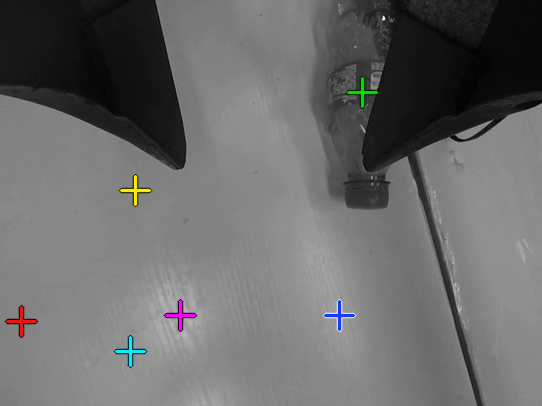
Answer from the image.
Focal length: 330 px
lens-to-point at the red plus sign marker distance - 7.9 inches
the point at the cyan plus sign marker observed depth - 8.5 inches
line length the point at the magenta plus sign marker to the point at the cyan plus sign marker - 1.5 inches
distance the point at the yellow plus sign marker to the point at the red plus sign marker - 4.1 inches
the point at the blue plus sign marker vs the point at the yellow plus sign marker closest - the point at the yellow plus sign marker
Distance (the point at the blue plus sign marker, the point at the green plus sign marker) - 6.5 inches
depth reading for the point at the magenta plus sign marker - 8.9 inches
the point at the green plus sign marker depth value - 8.4 inches
